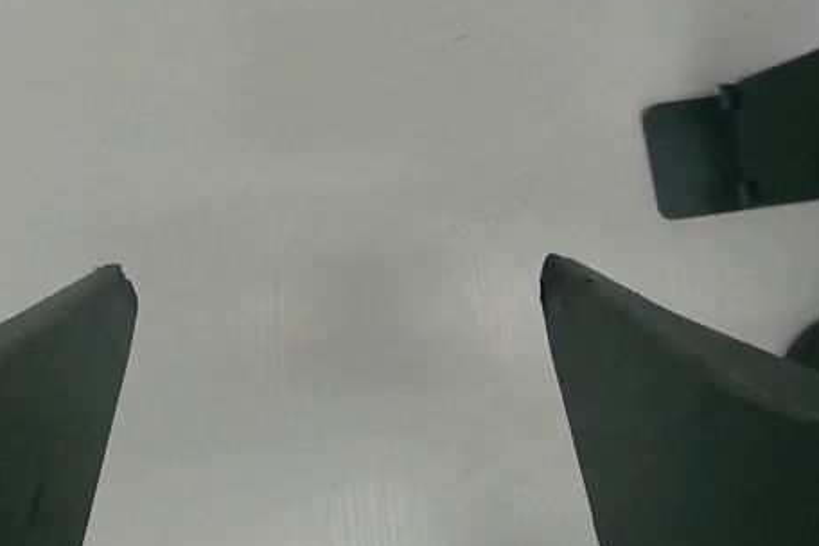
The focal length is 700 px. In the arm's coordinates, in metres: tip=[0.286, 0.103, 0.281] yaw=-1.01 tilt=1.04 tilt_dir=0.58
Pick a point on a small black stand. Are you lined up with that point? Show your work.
Small black stand: at (818, 126)
Where the gripper would land if it went straight down: (362, 291)
Error right in the image: about 0.221 m
Error up in the image: about 0.075 m
Image right, in the arm's axes = (cos(yaw), sin(yaw)) = (cos(-1.01), sin(-1.01)) = (0.532, -0.847)
Image up, in the arm's axes = (-sin(yaw), cos(yaw)) = (0.847, 0.532)
Move = error right * image right + error up * image up = 0.221 * (0.532, -0.847) + 0.075 * (0.847, 0.532) = (0.181, -0.147) m
New position = tip + move = (0.286, 0.103) + (0.181, -0.147) = (0.467, -0.044) m
Distance to move = sqrt(0.181^2 + (-0.147)^2) = 0.233 m
Lined up (within 0.02 m)? 0.233 >= 0.02, so no
